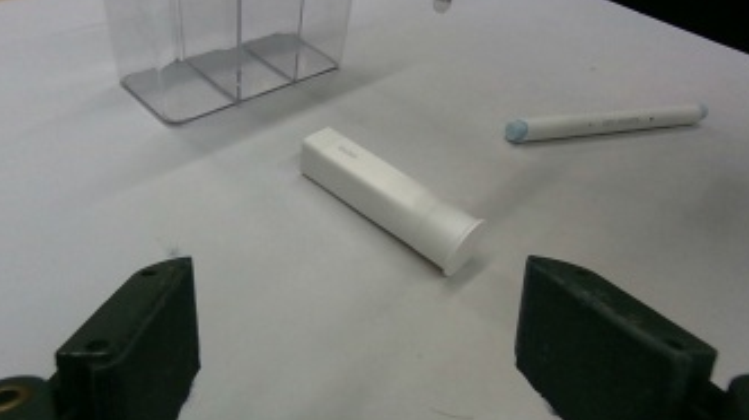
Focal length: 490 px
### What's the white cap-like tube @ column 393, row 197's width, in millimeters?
24 mm

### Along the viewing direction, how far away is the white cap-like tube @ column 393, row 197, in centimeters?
20.6 cm

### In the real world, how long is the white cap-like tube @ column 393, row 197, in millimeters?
91 mm

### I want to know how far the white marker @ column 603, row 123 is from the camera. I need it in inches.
11.4 in

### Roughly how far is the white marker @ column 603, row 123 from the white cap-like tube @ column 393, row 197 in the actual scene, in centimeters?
17.0 cm

